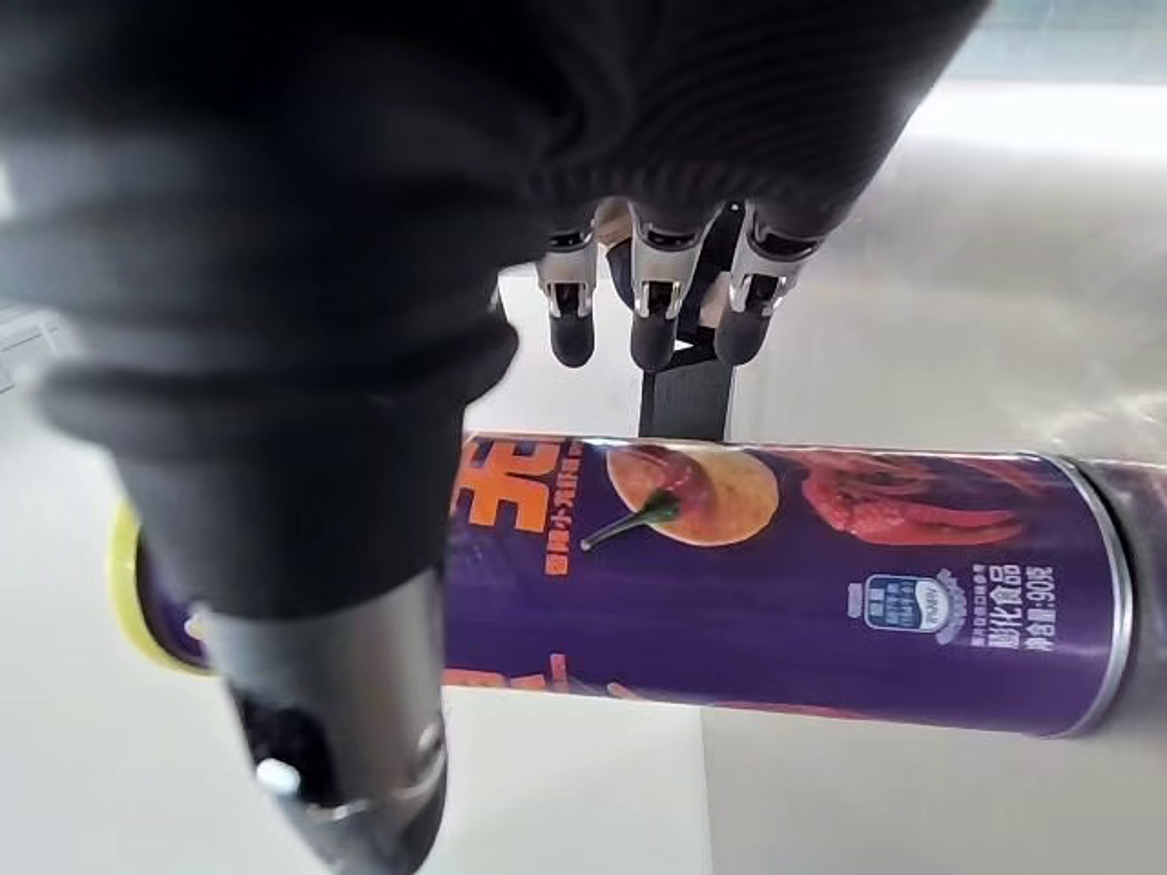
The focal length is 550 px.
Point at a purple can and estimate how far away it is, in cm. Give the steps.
Location: (918, 587)
Edges: (779, 710), (802, 446)
Apparent span = √((802 - 779)² + (710 - 446)²) = 265 px
True span ≈ 6.2 cm
Depth = focal length · true span / apparent span = 550 · 6.2 / 265 = 12.9 cm
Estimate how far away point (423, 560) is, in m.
0.066
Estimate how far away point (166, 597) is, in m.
0.137
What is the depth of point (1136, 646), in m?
0.115
